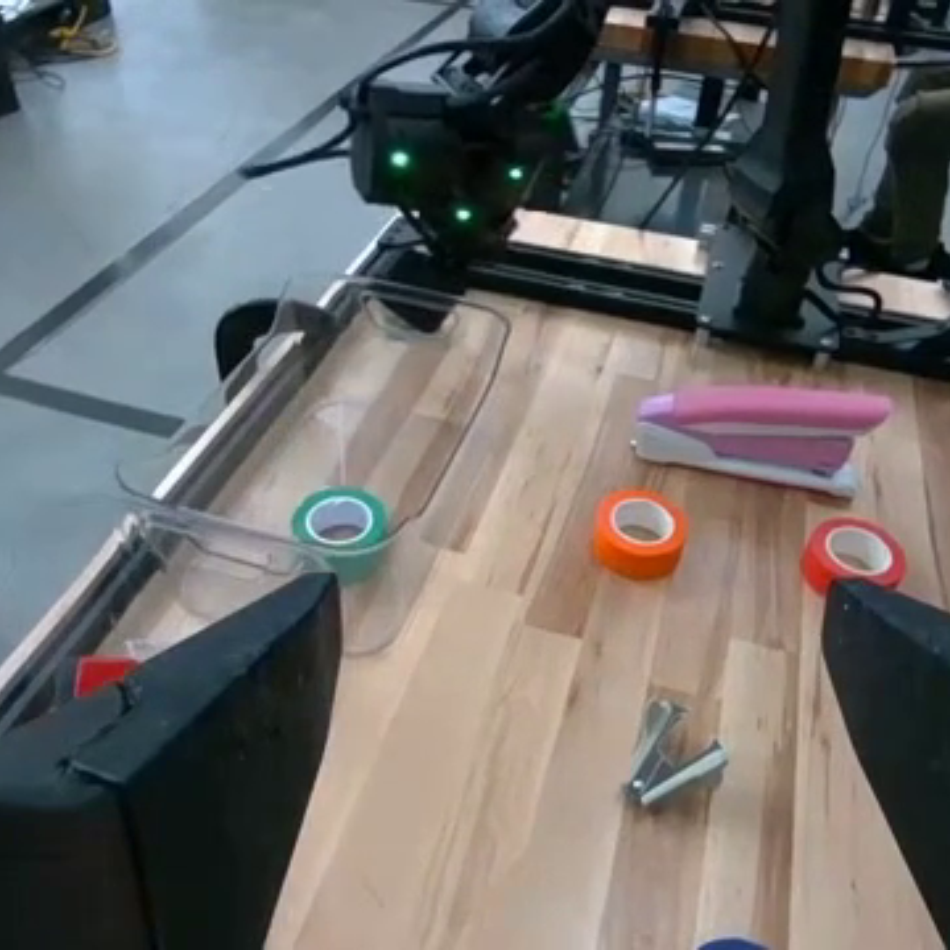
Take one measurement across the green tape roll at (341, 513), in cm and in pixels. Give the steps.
True size ≈ 5.1 cm
Opposite edges: (322, 553), (375, 497)
Apparent size = √((375 - 322)² + (553 - 497)²) = 77 px
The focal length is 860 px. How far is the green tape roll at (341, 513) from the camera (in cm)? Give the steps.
Distance = focal length × true size / apparent size = 860 × 5.1 / 77 = 57.0 cm
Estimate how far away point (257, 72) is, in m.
3.884
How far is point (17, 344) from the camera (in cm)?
221.6
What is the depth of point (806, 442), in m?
0.621
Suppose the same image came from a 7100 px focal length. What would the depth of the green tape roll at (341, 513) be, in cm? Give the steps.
Distance = focal length × true size / apparent size = 7100 × 5.1 / 77 = 470.3 cm
